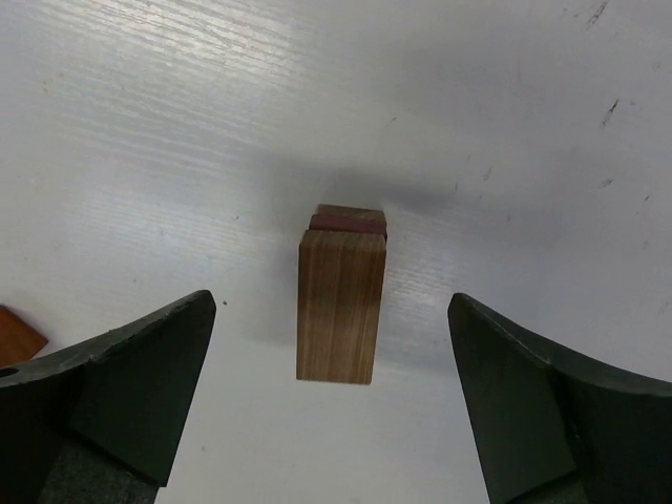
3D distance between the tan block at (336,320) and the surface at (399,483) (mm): 158
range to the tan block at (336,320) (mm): 151
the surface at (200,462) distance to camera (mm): 246
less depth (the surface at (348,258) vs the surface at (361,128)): surface at (348,258)
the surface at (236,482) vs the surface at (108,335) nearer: surface at (108,335)
